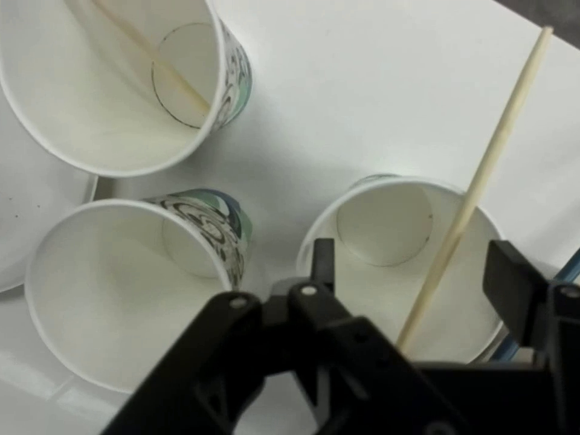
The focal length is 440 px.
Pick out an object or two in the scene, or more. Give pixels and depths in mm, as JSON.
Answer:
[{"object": "printed white cup", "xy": [102, 109], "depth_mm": 223}]

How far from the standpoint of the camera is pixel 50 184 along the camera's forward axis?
0.998 feet

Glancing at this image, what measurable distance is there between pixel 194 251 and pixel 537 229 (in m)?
0.223

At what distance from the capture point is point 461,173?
27.1 centimetres

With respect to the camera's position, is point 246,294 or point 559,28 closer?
point 246,294

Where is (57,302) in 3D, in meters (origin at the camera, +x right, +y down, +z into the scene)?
(-0.105, 0.039, 0.211)

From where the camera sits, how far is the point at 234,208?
266 millimetres

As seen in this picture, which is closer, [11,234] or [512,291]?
[512,291]

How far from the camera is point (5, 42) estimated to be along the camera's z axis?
17.6cm

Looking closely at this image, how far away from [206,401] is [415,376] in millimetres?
40

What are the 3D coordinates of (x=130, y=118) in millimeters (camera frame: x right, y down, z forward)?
(-83, -53, 243)

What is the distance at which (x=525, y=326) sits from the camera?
0.128 m

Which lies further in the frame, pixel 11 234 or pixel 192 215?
pixel 11 234

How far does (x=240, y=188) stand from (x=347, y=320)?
201 mm

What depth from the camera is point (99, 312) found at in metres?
0.230

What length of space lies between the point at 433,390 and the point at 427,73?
0.743 feet

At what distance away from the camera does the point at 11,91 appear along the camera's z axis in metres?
0.178

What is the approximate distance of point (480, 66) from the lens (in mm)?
255
